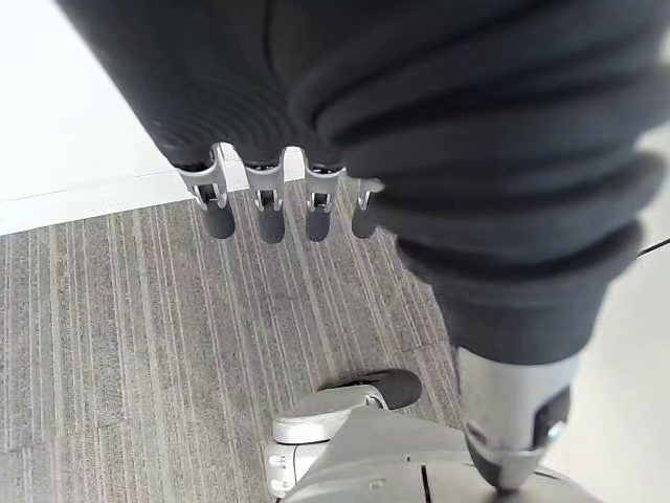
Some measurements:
1. Give the 3D distance separating the surface at <412, 349> and the surface at <74, 147>.
A) 9.8 inches
B) 27.2 inches
C) 5.9 inches
D) 16.3 inches
B)
2. How far does the camera sit from the surface at <347, 428>?
A) 11.1 inches
B) 7.8 inches
B)
3. the surface at <230, 75> further from lens than the surface at <255, 420>
A) Yes
B) No
B)
4. The surface at <86, 287> — depth?
A) 74.9 inches
B) 21.2 inches
C) 39.8 inches
D) 140.9 inches
B)
5. What distance is the surface at <74, 147> from the camera at?
A) 21.6 inches
B) 12.2 inches
C) 38.5 inches
A)
6. From this vantage point, how far off is the surface at <412, 349>?
A) 22.6 inches
B) 11.7 inches
A)
7. the depth at the surface at <408, 349>?
A) 22.6 inches
B) 10.5 inches
A)
